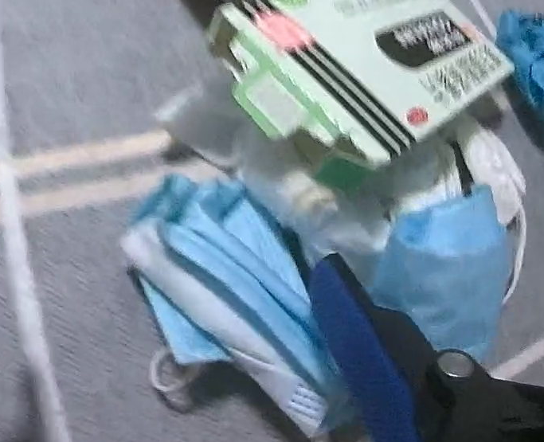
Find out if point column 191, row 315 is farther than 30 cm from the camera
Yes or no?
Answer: No.
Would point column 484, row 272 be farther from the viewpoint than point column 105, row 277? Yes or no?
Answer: No.
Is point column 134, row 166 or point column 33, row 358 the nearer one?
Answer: Between point column 134, row 166 and point column 33, row 358, the lens is nearest to point column 33, row 358.
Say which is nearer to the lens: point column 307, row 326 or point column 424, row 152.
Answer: Out of point column 307, row 326 and point column 424, row 152, closest to the camera is point column 307, row 326.
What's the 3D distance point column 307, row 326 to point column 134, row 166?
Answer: Measured point to point, point column 307, row 326 and point column 134, row 166 are 8.2 cm apart.
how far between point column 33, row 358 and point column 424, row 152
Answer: The distance of point column 33, row 358 from point column 424, row 152 is about 15.2 cm.
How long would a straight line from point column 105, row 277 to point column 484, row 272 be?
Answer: distance from point column 105, row 277 to point column 484, row 272 is roughly 11.6 cm
